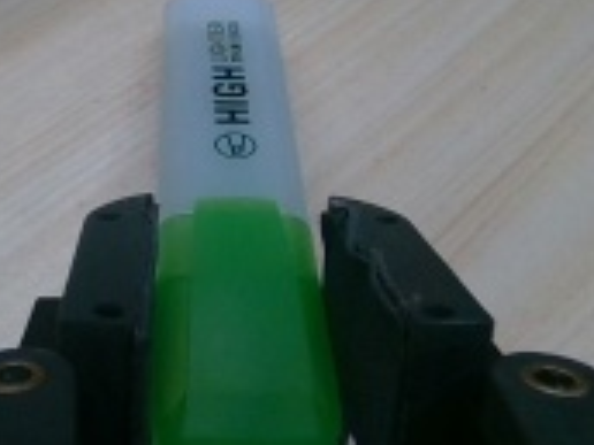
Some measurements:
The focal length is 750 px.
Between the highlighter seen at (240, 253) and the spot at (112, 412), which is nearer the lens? Pretty sure it's the spot at (112, 412).
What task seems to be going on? Gripping a highlighter
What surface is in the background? A light wood-grain surface
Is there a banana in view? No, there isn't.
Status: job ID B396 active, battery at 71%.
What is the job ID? The job ID is B396.
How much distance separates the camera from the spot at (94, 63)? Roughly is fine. It's roughly 172 mm from the lens.
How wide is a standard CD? A standard CD is 12 centimetres across.
